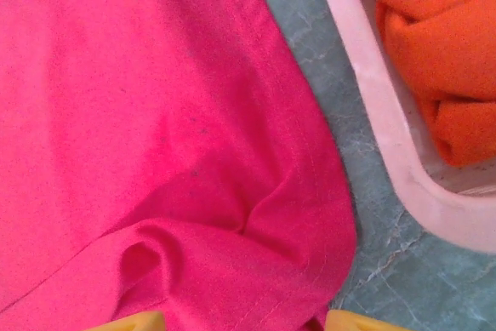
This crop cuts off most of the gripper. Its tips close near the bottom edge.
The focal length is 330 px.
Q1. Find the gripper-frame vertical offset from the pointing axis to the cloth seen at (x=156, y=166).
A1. Up: 5 mm

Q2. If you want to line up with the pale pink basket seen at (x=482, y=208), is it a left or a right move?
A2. Right

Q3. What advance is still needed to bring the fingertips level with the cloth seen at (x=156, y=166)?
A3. 119 mm

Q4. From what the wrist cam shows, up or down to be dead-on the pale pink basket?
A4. Up

